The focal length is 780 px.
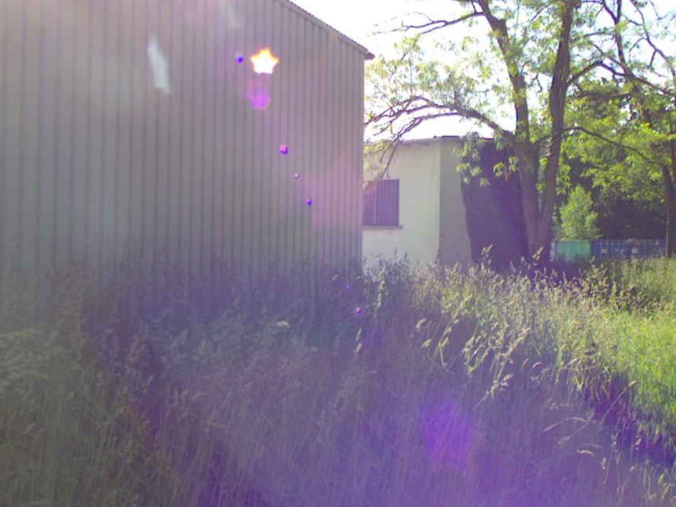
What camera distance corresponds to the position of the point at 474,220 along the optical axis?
78.5ft

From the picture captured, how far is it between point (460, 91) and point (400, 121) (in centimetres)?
265

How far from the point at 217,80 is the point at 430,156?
13771 mm

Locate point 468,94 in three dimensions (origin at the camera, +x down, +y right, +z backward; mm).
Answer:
(-3770, 3196, -19093)

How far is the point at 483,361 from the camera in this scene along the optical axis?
621cm

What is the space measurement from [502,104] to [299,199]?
522 inches

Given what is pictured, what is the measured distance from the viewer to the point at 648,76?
64.6 feet

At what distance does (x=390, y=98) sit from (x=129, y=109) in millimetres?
11076

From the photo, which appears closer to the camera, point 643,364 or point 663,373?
point 663,373

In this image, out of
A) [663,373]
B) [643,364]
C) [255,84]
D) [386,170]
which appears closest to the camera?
[663,373]

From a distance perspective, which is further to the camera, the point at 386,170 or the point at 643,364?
the point at 386,170

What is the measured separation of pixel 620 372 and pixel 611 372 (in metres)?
0.08

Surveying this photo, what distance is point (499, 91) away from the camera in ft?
67.1

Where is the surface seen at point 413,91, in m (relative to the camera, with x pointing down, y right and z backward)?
(-3.67, 1.77, -18.31)

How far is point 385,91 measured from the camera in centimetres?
1824

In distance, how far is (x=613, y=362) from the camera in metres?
6.31

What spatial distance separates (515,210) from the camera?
26.5 m

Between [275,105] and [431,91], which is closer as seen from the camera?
[275,105]

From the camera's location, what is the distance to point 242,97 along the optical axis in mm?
9469

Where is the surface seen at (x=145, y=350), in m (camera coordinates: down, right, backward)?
(0.50, -1.01, -4.08)

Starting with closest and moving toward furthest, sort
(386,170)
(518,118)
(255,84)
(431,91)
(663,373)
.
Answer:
(663,373), (255,84), (431,91), (518,118), (386,170)

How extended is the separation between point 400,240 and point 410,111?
4342 millimetres

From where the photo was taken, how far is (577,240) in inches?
2117
